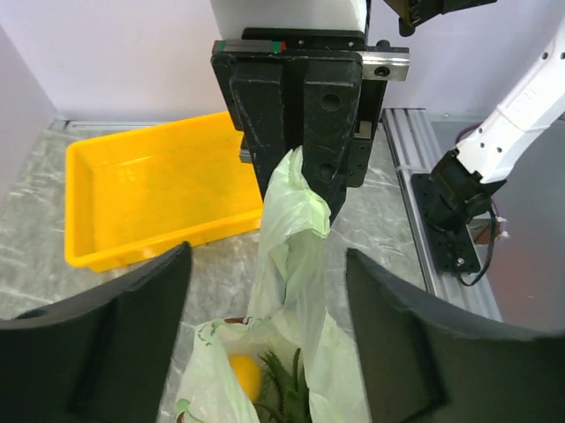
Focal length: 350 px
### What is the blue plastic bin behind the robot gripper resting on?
The bin is actually yellow, and it rests on a grey mottled surface.

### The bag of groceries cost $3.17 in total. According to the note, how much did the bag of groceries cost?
The bag of groceries cost $3.17.

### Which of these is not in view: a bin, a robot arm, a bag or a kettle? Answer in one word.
Kettle

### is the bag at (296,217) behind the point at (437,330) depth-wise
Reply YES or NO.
YES

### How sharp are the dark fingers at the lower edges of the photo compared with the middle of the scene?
Blurry and out of focus

